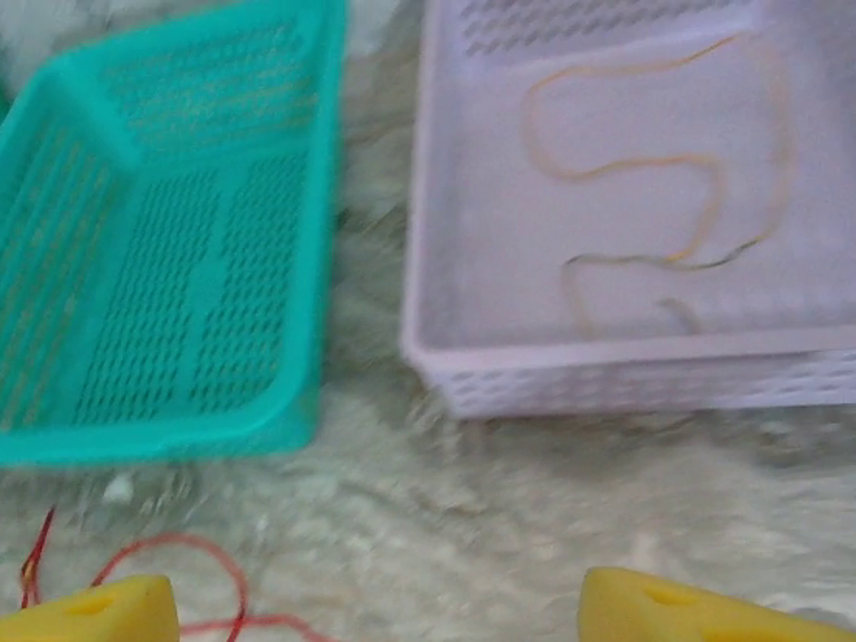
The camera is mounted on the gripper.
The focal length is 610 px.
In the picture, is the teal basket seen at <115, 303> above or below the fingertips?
above

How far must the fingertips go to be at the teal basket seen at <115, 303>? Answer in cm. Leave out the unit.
43

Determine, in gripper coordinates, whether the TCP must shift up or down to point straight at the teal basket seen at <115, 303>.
down

